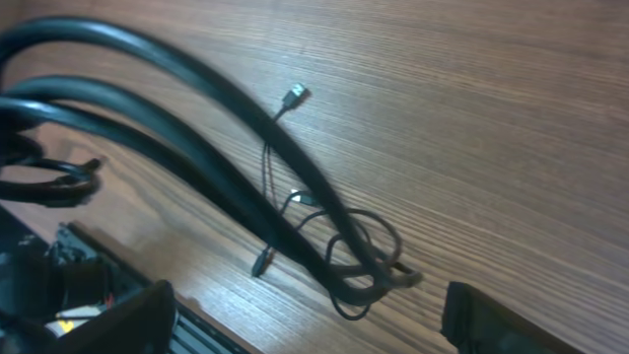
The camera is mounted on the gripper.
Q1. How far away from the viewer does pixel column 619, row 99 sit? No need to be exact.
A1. Depth: 27 centimetres.

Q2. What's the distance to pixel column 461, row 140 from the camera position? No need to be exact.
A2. Looks like 31 centimetres.

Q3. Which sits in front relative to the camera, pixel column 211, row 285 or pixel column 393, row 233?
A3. Pixel column 393, row 233 is nearer.

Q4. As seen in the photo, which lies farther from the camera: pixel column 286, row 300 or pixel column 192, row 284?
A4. It would be pixel column 192, row 284.

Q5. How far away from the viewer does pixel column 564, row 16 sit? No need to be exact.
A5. The camera is 29 centimetres from pixel column 564, row 16.

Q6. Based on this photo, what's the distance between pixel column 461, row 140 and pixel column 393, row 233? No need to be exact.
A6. I'd say 11 centimetres.

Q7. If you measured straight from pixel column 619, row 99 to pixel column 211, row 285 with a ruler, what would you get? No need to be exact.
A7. The distance is about 45 centimetres.

